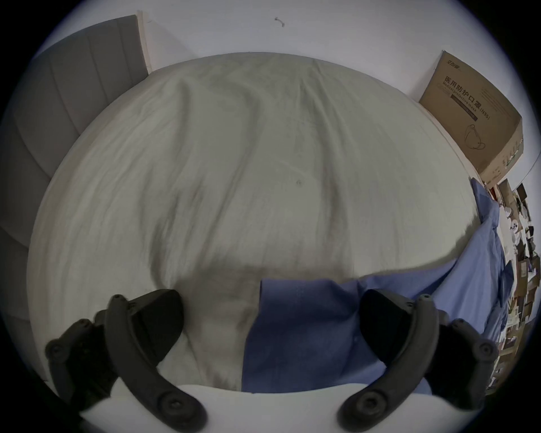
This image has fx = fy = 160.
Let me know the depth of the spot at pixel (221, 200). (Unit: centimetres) 9.6 cm
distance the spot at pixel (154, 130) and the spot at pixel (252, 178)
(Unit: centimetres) 13.9 cm
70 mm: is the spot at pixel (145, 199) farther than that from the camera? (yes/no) yes
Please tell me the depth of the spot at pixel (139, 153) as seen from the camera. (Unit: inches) 4.5 in
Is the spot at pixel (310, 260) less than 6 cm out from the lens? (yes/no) no
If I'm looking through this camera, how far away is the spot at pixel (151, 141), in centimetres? 12.1 cm
